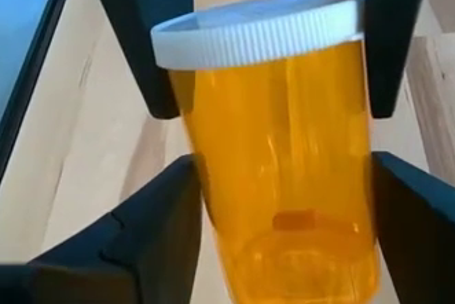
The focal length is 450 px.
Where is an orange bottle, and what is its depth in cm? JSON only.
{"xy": [261, 59], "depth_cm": 7.7}
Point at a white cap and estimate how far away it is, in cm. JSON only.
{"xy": [259, 30], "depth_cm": 7.6}
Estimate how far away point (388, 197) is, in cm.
9.1
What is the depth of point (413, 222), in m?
0.081
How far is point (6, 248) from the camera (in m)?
0.306
